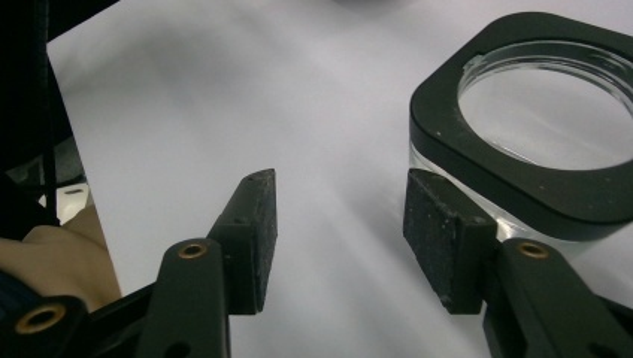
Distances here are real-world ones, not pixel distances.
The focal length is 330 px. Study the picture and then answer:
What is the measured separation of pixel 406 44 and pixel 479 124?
0.093 m

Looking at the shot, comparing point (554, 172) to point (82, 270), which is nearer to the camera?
point (554, 172)

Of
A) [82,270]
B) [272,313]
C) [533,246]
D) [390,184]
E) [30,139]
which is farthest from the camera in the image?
[30,139]

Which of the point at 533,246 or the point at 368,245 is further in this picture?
the point at 368,245

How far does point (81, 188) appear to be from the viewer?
3.650 feet

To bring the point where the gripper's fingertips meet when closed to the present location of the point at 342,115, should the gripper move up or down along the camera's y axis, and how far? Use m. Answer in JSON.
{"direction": "up", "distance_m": 0.051}

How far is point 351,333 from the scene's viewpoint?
15.8 centimetres

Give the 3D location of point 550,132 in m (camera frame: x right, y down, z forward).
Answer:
(0.136, -0.027, 0.186)

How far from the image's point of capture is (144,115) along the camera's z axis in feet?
0.920

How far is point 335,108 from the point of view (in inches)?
9.23

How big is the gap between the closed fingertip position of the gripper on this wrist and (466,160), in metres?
0.041

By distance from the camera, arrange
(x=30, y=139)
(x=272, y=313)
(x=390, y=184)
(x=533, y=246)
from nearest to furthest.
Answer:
(x=533, y=246) → (x=272, y=313) → (x=390, y=184) → (x=30, y=139)

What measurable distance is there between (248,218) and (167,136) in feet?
0.716

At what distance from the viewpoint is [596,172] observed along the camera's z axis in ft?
0.289

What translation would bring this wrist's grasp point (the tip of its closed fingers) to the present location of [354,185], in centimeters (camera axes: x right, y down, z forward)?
(1.5, -0.2, 8.6)

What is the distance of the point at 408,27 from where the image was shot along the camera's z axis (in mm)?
259

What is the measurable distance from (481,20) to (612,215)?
214mm

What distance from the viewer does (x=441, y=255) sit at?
79 mm

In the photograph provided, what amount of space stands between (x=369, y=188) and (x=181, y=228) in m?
0.125

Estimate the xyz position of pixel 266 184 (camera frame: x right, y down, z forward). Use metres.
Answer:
(-0.014, 0.002, 0.094)

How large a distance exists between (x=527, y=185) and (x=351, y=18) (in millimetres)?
239

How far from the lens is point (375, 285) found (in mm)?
166

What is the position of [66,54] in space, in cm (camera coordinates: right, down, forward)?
(-28.4, -14.1, 36.6)

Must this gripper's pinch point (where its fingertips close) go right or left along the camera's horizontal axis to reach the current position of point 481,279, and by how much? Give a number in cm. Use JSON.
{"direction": "right", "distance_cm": 2.8}

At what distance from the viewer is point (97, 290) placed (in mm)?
231

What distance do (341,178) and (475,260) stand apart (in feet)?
0.440

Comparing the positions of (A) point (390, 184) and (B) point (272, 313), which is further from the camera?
(A) point (390, 184)
